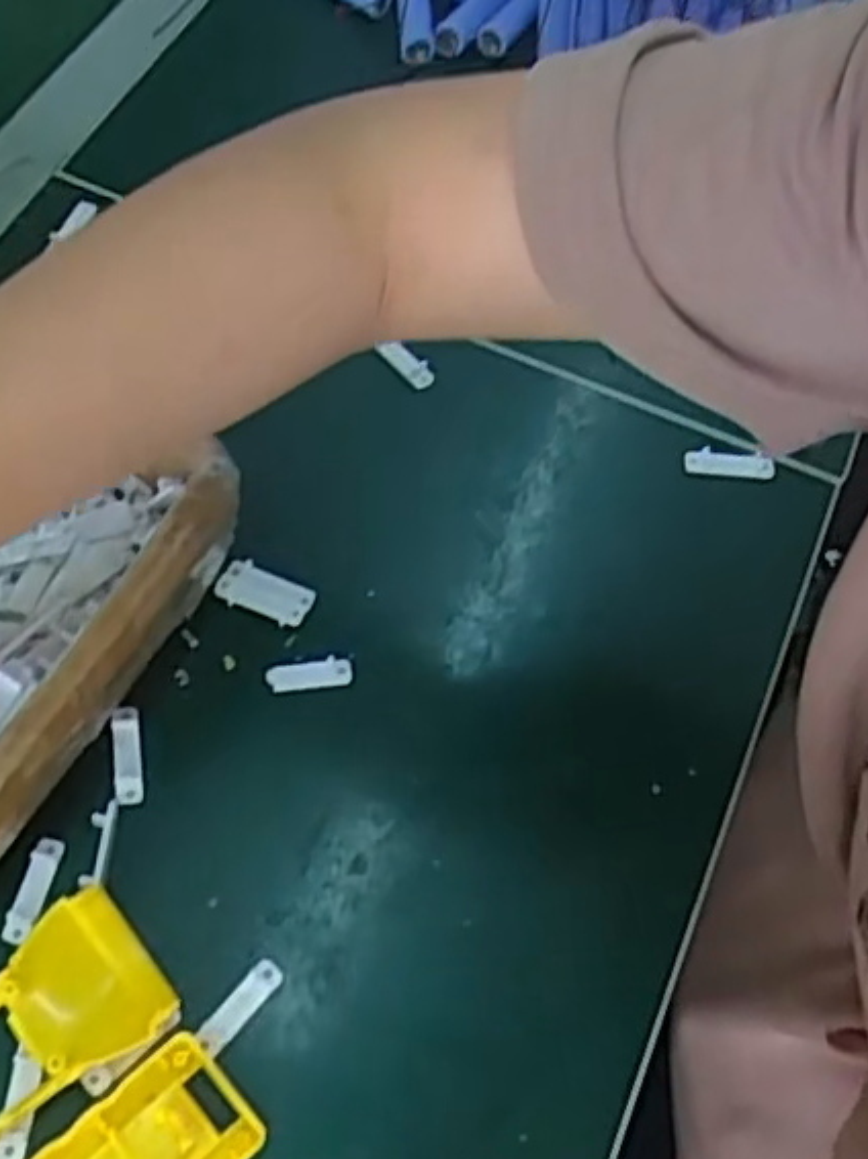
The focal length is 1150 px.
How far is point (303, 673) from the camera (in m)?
0.44
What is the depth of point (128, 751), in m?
0.42
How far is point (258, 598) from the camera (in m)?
0.45
